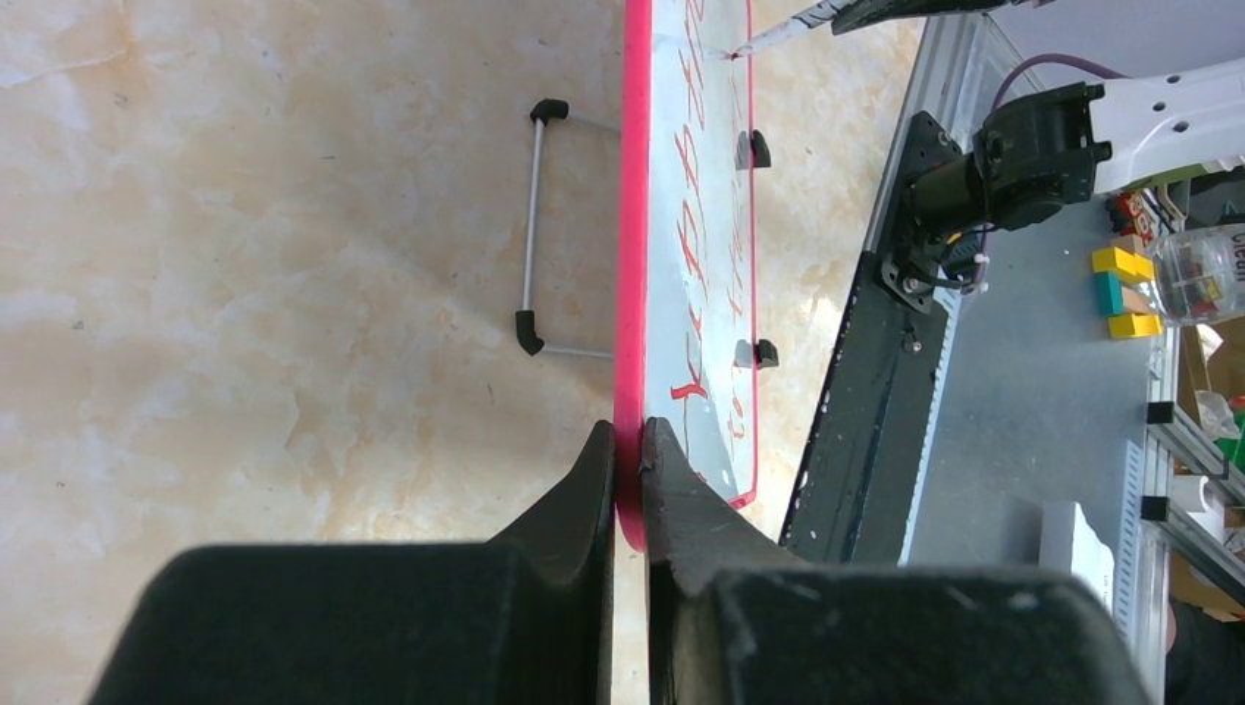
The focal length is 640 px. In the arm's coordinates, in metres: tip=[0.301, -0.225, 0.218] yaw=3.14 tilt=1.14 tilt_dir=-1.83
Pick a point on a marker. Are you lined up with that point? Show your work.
Marker: pixel (789, 30)
Spot straight below the gripper: (435, 462)
Error right in the image ~ 0.135 m
Error up in the image ~ 0.217 m
Image right, in the arm's axes = (cos(yaw), sin(yaw)) = (cos(3.14), sin(3.14)) = (-1.000, 0.002)
Image up, in the arm's axes = (-sin(yaw), cos(yaw)) = (-0.002, -1.000)
Move = error right * image right + error up * image up = 0.135 * (-1.000, 0.002) + 0.217 * (-0.002, -1.000) = (-0.135, -0.217) m
Goal = tip + move = (0.301, -0.225) + (-0.135, -0.217) = (0.166, -0.442) m
Length of the move = sqrt((-0.135)**2 + (-0.217)**2) = 0.256 m
Lined up (within 0.02 m)? 0.256 >= 0.02, so no
